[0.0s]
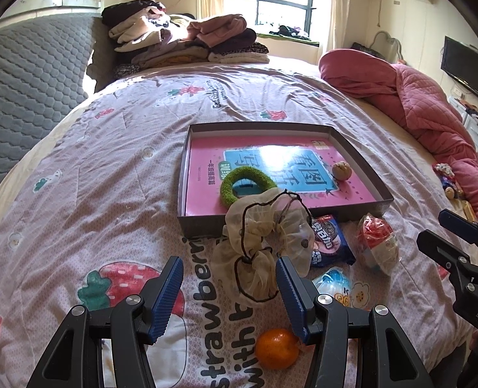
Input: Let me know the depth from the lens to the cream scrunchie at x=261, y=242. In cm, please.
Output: about 17.6 cm
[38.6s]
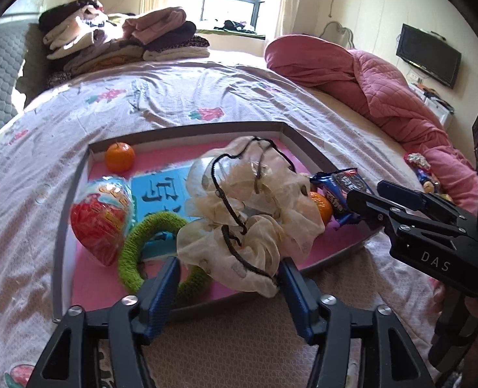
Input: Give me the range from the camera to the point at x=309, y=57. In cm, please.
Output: about 64.2 cm
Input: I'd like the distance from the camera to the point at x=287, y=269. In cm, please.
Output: about 9.4 cm
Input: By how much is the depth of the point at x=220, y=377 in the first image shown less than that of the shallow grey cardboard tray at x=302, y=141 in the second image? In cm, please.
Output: 16.8 cm
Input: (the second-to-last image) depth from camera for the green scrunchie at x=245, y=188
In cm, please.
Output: about 27.5 cm
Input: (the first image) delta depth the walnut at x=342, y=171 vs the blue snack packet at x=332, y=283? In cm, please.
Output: about 14.6 cm
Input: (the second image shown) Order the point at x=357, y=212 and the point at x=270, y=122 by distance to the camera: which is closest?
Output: the point at x=357, y=212
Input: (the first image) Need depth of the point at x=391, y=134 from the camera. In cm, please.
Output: about 51.0 cm
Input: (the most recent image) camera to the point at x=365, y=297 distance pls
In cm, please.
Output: about 14.3 cm
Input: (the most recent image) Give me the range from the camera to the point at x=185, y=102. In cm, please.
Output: about 38.7 cm
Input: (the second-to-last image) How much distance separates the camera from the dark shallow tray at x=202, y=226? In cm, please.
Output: about 20.9 cm
